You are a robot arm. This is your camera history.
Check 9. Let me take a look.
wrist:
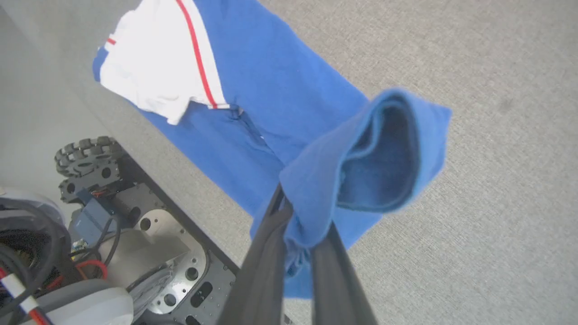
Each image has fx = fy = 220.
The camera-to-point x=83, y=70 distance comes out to 27.9 cm.
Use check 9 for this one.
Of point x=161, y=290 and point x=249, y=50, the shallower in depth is point x=249, y=50.
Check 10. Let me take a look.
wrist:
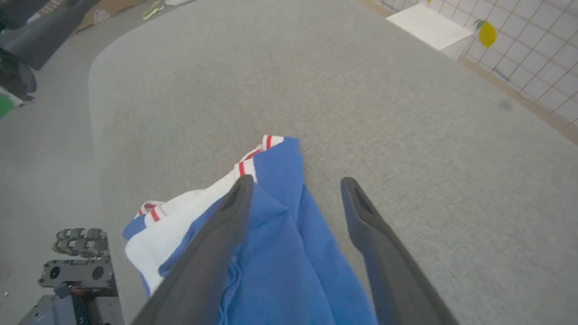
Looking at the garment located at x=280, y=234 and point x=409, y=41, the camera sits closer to the garment located at x=280, y=234.
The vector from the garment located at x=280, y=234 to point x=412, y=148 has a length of 16.0 cm.
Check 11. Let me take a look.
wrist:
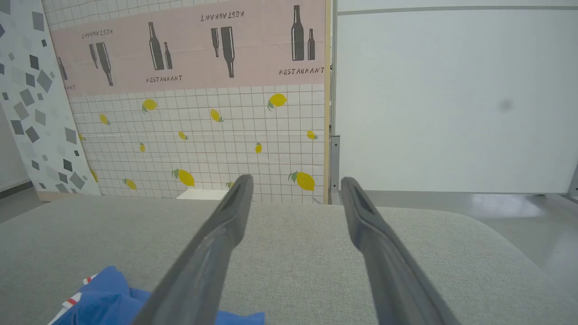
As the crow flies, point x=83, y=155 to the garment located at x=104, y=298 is 133.9 cm.
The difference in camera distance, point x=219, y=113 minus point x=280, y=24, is 15.4 cm.
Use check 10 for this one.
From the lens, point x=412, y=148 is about 22.7 cm away.
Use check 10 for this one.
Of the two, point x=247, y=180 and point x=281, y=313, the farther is point x=281, y=313.
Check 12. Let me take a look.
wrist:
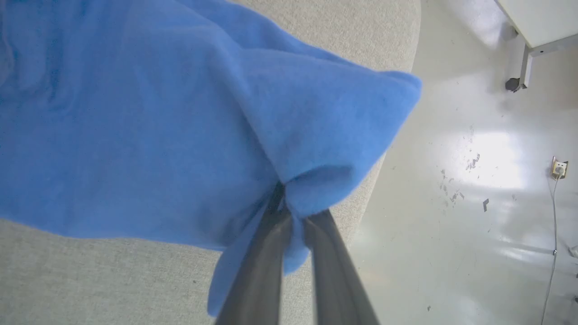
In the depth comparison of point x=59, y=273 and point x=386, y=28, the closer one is point x=59, y=273.
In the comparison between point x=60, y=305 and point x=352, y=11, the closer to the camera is point x=60, y=305.
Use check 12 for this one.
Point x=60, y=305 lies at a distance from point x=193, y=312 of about 8.5 cm.
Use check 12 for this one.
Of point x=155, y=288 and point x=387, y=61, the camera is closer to point x=155, y=288.
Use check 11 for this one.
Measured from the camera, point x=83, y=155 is 118.2 cm away.
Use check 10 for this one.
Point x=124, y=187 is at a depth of 26.6 cm.
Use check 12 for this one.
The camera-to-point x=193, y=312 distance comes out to 16.7 cm.
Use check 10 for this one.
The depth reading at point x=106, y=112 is 34.1 cm.
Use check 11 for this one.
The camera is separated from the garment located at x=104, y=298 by 23.1 cm.
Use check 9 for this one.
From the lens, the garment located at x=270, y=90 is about 20.8 cm away.
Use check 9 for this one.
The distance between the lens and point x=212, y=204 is 23.5 cm.
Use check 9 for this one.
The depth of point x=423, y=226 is 18.2 cm.
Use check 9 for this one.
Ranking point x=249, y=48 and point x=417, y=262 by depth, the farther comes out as point x=249, y=48.
